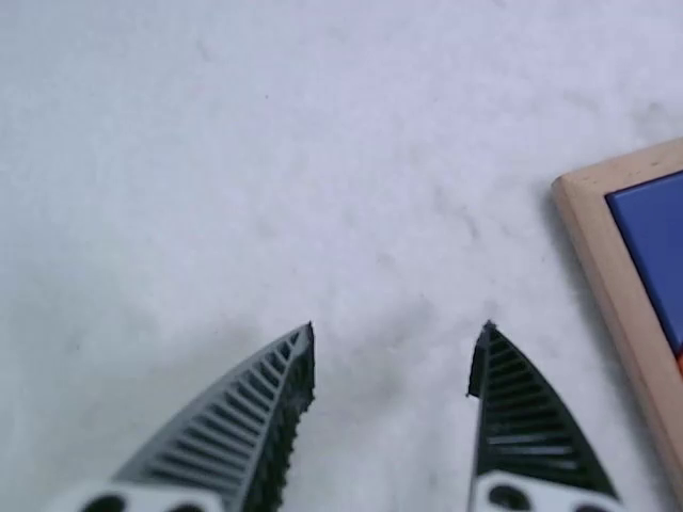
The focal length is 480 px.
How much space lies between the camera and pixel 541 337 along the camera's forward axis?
0.15m

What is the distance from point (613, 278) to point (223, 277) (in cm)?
12.3

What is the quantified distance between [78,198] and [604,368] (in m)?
0.19

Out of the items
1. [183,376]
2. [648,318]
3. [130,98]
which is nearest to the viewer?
[648,318]

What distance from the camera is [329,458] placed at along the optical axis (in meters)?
0.15

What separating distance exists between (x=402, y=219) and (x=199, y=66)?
9.9 centimetres

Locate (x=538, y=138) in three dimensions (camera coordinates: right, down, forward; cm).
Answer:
(6.5, -4.0, 16.0)

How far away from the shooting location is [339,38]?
0.587ft

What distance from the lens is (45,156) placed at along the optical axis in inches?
7.39

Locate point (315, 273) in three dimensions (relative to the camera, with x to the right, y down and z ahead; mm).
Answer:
(-9, 5, 162)

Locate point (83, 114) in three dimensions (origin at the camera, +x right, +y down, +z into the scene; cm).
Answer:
(-10.0, -5.6, 18.9)

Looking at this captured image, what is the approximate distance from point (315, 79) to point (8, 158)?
0.13 metres

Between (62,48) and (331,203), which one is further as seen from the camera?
(62,48)

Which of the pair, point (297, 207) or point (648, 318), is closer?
point (648, 318)

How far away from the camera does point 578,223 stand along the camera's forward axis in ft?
0.48

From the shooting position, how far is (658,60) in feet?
0.52

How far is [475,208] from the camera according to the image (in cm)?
15.8

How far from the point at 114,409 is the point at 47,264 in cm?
6.0

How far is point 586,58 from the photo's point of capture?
0.16 metres

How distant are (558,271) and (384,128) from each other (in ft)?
0.24

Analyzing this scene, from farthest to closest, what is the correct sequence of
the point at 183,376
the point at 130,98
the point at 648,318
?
the point at 130,98, the point at 183,376, the point at 648,318

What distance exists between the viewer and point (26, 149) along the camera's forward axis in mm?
190

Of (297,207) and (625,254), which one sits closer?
(625,254)
